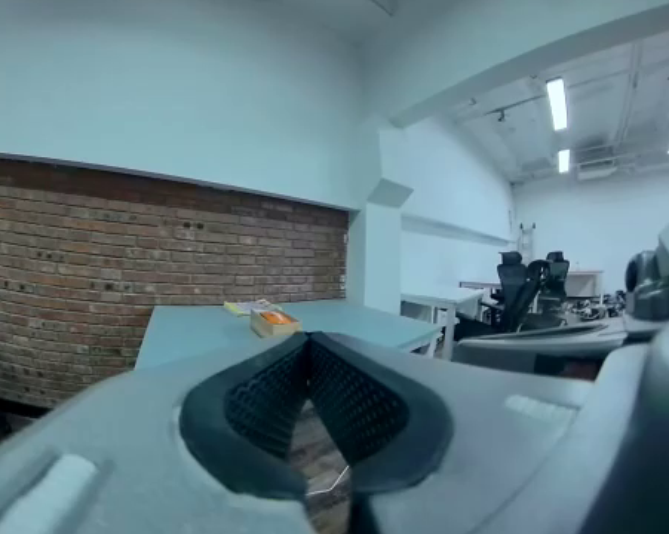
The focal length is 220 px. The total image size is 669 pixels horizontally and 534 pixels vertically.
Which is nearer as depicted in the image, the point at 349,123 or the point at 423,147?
the point at 349,123

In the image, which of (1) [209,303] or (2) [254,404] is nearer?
(2) [254,404]

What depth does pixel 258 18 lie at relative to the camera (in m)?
0.94

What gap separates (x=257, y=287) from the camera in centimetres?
131.8

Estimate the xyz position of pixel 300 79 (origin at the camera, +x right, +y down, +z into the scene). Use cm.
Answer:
(-21.6, -130.9, 121.8)

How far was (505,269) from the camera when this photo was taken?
230.9 cm

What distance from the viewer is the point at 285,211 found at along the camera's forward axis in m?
1.39

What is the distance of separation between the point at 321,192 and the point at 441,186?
181.1 centimetres

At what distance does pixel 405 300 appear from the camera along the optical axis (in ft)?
6.73

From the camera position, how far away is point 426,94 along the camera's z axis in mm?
1215

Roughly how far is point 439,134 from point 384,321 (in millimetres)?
2660

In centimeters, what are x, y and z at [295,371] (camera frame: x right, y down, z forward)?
(-1.7, 4.9, 10.2)

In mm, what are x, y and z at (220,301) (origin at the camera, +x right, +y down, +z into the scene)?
(-638, 215, 1183)

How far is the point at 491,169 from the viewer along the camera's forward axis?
13.057 ft

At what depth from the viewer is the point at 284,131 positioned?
1.19 metres

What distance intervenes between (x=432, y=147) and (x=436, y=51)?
4.455ft

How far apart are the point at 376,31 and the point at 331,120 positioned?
120.0 centimetres

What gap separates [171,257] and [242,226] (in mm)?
436

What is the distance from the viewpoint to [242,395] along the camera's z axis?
69mm

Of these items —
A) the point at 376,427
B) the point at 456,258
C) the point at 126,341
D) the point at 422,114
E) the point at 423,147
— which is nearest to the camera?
the point at 376,427

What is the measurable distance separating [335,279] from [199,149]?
125.2 cm

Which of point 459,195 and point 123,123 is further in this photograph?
point 459,195

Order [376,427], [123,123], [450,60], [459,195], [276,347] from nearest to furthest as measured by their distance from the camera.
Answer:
[376,427], [276,347], [123,123], [450,60], [459,195]
